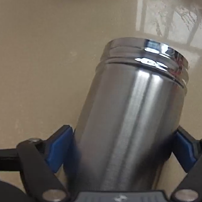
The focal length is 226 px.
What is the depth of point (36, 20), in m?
0.218
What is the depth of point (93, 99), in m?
0.116
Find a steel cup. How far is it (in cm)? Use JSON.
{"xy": [133, 118], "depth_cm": 10.4}
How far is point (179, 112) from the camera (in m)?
0.119
